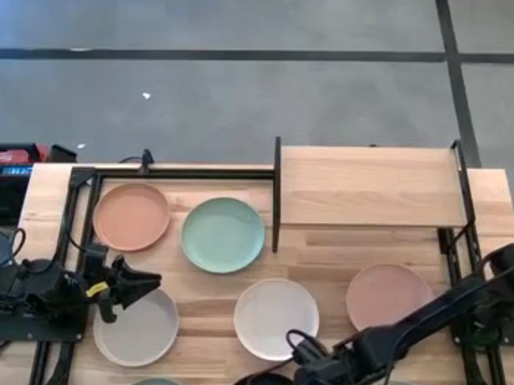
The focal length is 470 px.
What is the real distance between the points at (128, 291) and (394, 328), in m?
0.470
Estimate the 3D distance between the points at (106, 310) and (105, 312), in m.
0.004
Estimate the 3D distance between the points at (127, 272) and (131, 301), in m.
0.062
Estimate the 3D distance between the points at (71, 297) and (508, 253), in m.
0.729
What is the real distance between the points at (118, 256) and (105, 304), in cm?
16.7
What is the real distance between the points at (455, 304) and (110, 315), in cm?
55.0
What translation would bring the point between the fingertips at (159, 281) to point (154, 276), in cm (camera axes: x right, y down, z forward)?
-1.0, -0.8, 0.8
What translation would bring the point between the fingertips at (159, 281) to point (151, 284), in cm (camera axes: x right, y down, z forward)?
-0.9, 0.4, -2.0
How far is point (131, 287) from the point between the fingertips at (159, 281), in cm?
5.6
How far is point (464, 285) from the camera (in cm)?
66.6
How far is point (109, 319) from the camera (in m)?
0.798
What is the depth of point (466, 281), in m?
0.667
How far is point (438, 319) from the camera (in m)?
0.689
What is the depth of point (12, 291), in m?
0.843
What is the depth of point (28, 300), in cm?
82.2
